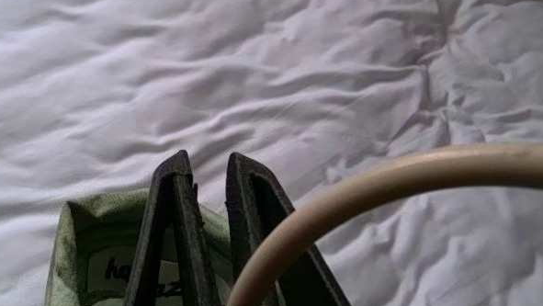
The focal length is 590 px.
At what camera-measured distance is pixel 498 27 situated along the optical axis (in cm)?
78.4

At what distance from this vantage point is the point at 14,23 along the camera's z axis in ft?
2.013

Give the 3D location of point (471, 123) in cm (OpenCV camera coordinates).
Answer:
(21.5, -3.1, 69.7)

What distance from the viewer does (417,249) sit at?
0.603 meters

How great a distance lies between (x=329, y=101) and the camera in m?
0.662

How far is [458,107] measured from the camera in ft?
2.312

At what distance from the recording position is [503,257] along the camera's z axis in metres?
0.615

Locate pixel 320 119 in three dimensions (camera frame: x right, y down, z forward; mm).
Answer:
(48, -34, 648)

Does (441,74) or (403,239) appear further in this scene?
(441,74)

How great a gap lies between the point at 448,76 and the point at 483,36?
8.6 cm

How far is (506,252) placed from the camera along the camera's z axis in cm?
61.9

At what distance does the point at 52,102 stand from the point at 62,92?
0.053 feet

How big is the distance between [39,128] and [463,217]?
438 millimetres

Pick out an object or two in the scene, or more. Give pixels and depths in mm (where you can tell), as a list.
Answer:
- stiff hanger (495, 170)
- bed (93, 38): 632 mm

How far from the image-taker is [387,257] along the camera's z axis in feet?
1.941

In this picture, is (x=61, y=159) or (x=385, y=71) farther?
(x=385, y=71)

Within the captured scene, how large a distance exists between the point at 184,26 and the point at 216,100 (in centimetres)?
10.3
